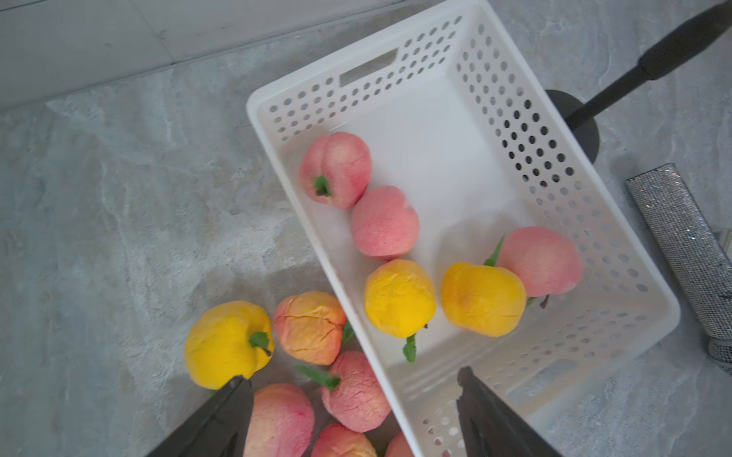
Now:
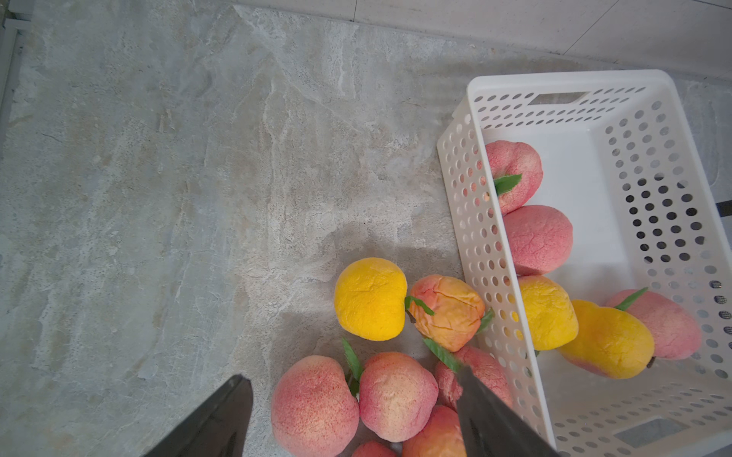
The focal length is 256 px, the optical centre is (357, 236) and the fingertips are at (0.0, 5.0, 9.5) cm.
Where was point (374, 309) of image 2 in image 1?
[207, 364]
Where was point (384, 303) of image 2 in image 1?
[215, 355]
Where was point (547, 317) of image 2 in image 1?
[392, 307]
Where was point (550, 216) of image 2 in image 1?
[377, 201]
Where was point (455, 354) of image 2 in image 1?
[330, 367]
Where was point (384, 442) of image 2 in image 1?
out of view
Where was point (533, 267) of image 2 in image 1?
[384, 254]
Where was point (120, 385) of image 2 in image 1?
out of view
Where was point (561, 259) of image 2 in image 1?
[407, 237]
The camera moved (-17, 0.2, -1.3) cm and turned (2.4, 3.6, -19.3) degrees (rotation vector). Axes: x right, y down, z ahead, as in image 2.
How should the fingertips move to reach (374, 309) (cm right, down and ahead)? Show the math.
Match in image 1: (207, 364)
Lens distortion: small
Corrected for the turn = (207, 364) rotated by (-2.4, -3.6, 19.3) degrees = (143, 320)
Parallax in x = 143 - 374 = -231 px
Pixels from centre = 143 - 357 = -214 px
Depth = (focal length * move right - pixels from centre * move ahead) / parallax = (256 * (-17) - (-214) * (-1.3)) / (-231) = (-4352 - 278.2) / (-231) = -4630.2 / (-231) = 20.0 cm
Right of the camera: about 1.3 cm
Down from the camera: about 5.3 cm
Offset = (right, down, depth) - fingertips = (1.3, 5.3, 20.0) - (0.0, 5.0, 9.5) = (1.3, 0.3, 10.5) cm
Between the fingers? no
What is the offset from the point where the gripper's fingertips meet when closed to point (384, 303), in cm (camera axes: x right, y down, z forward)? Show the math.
Match in image 1: (215, 355)
Lens distortion: small
Corrected for the turn = (215, 355) rotated by (-2.4, -3.6, 19.3) degrees = (155, 313)
Parallax in x = 155 - 384 = -229 px
Pixels from centre = 155 - 357 = -202 px
Depth = (focal length * move right - pixels from centre * move ahead) / parallax = (256 * (-17) - (-202) * (-1.3)) / (-229) = (-4352 - 262.6) / (-229) = -4614.6 / (-229) = 20.2 cm
Right of the camera: about 2.1 cm
Down from the camera: about 4.9 cm
Offset = (right, down, depth) - fingertips = (2.1, 4.9, 20.2) - (0.0, 5.0, 9.5) = (2.1, -0.1, 10.7) cm
Between the fingers? no
